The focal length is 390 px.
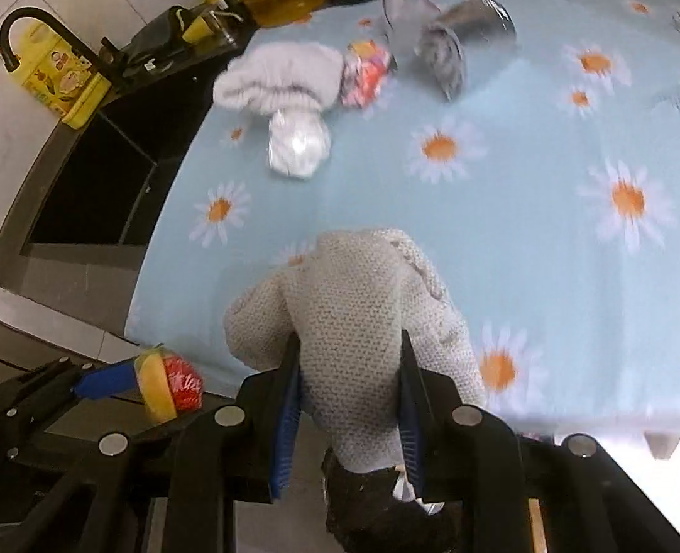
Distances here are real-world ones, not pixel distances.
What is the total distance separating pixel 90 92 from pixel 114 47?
0.336 ft

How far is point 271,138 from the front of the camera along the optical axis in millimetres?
261

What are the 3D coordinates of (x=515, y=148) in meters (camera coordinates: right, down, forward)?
(0.116, -0.083, 0.226)

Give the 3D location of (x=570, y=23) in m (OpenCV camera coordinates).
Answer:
(0.211, -0.226, 0.248)

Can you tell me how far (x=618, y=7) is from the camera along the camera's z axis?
0.234m

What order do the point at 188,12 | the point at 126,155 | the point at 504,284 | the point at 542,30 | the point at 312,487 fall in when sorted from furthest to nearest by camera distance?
1. the point at 312,487
2. the point at 126,155
3. the point at 188,12
4. the point at 542,30
5. the point at 504,284

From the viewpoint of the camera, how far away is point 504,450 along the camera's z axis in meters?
0.066

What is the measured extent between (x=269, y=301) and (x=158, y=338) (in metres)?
0.201

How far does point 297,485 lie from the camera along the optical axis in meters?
1.009

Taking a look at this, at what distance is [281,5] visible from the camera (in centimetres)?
39.6

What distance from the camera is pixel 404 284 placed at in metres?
0.122

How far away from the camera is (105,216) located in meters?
0.650

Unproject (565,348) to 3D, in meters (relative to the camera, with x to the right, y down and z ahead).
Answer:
(0.115, 0.039, 0.172)

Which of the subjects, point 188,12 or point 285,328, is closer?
point 285,328

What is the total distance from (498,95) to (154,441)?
292 mm

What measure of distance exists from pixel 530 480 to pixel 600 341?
138mm

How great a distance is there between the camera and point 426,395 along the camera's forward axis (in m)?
0.089

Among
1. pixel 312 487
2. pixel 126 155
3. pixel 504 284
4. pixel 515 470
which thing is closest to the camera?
pixel 515 470

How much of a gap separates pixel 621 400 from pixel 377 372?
0.462 ft

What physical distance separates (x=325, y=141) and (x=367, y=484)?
523 millimetres

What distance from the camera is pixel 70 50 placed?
0.511 meters

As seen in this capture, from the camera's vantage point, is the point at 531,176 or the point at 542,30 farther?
the point at 542,30
